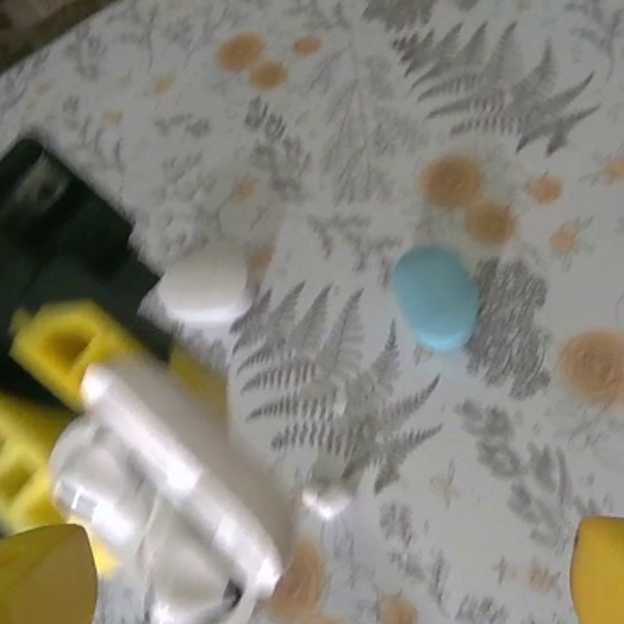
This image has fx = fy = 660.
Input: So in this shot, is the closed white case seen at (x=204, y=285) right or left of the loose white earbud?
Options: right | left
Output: left
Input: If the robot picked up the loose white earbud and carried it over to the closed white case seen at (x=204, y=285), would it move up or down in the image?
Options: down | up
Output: up
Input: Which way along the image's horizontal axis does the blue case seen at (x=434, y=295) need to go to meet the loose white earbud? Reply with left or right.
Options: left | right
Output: left
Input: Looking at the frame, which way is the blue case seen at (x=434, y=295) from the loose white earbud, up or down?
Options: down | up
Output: up
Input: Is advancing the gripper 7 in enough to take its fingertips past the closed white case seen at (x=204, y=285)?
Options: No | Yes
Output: No
